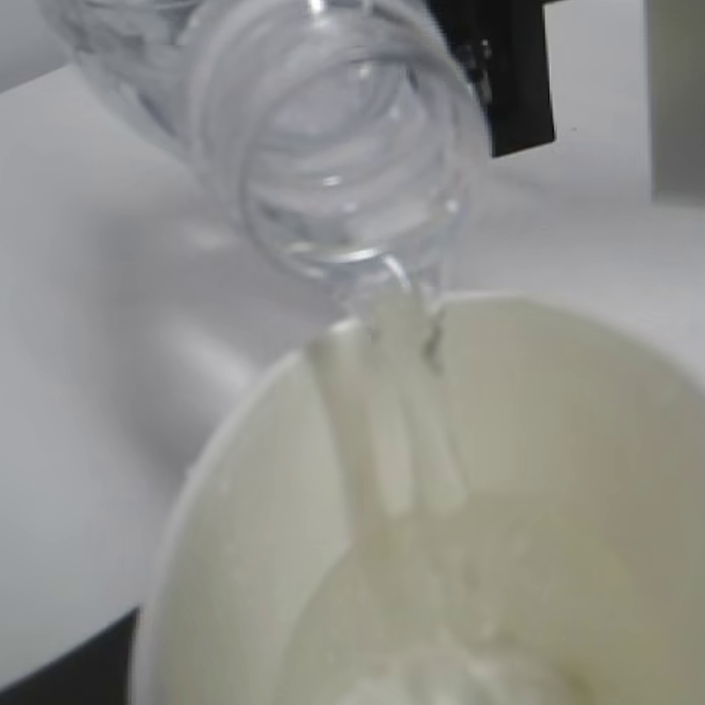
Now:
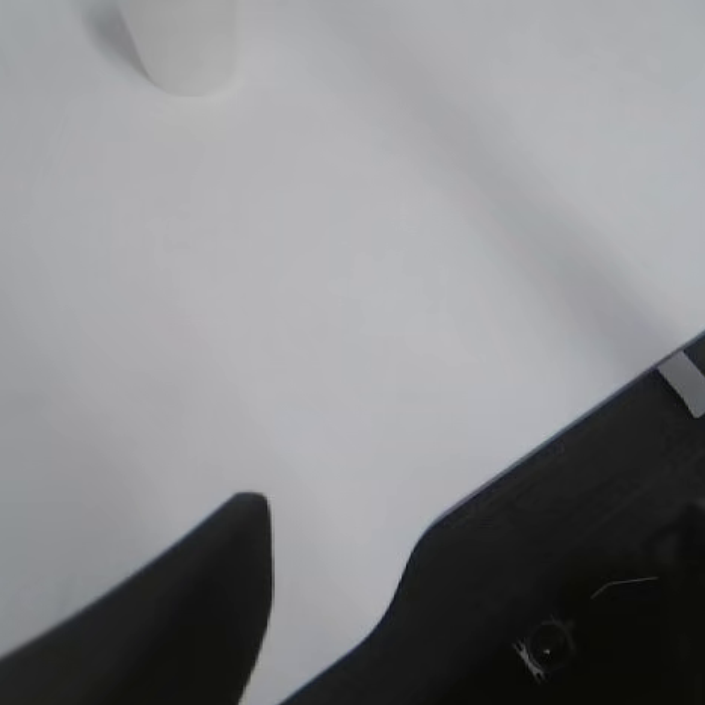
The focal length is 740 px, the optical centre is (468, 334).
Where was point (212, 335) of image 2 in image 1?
out of view
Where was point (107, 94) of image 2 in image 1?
out of view
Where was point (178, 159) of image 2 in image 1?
out of view
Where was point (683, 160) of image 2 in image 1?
out of view
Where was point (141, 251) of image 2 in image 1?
out of view
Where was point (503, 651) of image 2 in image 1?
out of view
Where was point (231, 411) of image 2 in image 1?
out of view
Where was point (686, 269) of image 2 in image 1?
out of view
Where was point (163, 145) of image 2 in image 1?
out of view
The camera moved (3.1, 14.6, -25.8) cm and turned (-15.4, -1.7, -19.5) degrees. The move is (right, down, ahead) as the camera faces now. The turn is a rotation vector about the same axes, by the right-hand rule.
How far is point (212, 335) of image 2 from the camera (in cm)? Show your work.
Same point in image 1: out of view, so can't triangulate
Depth ≈ 36.5 cm
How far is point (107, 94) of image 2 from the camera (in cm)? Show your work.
Same point in image 1: out of view, so can't triangulate
Depth ≈ 42.4 cm
